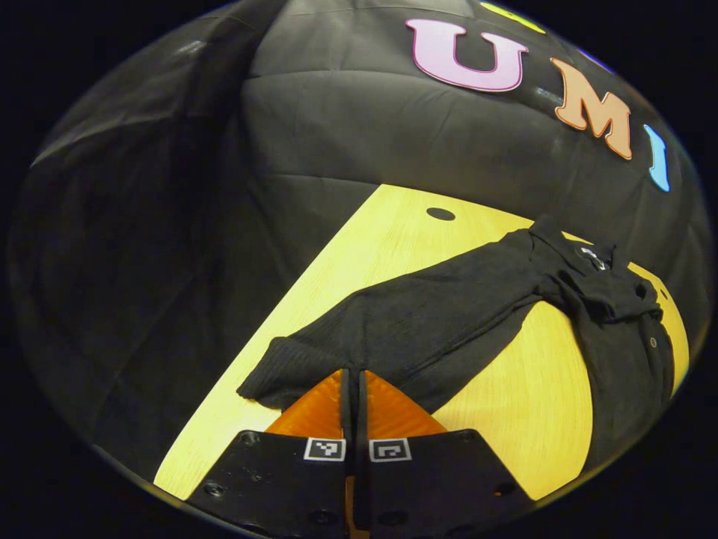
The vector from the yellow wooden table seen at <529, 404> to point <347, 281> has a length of 8 in.
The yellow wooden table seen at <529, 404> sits 5 in from the camera.
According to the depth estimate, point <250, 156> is 22 in from the camera.
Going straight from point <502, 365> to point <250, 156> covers 29 in.
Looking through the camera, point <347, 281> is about 9 in away.
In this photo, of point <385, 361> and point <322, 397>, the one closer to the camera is point <322, 397>.
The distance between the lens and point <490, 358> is 6 in.
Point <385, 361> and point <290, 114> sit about 26 in from each other.
